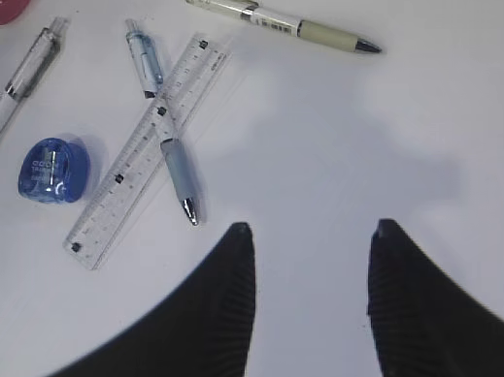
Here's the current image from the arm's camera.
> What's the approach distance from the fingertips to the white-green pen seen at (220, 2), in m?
~0.229 metres
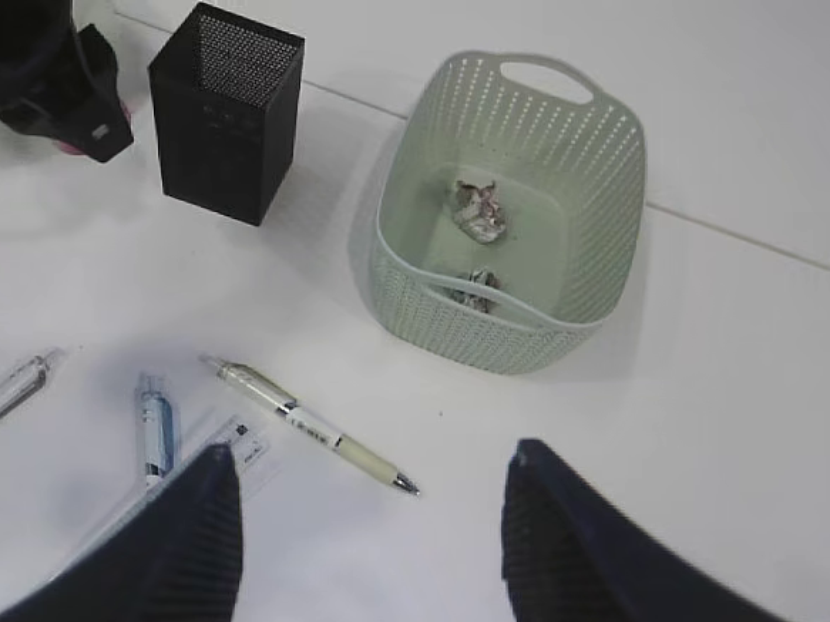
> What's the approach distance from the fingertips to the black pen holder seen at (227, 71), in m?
~0.401 metres
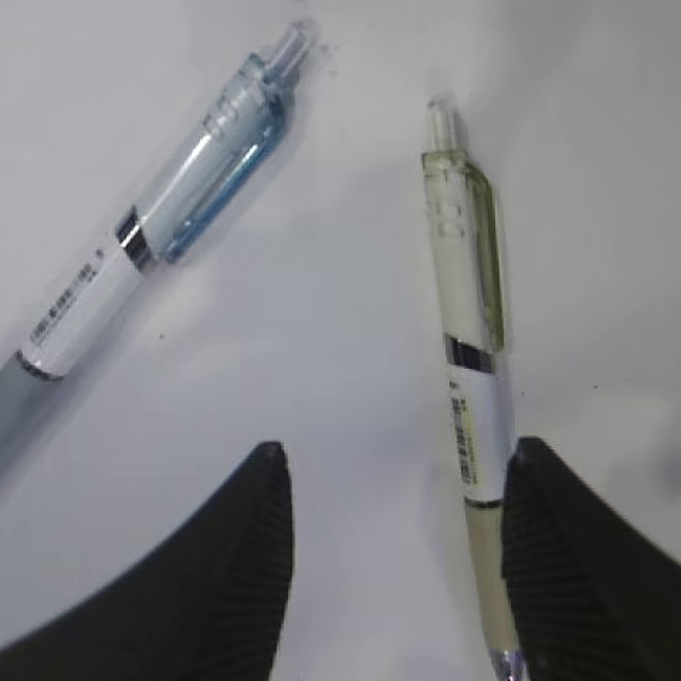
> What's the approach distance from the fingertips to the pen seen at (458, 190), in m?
~0.056 metres
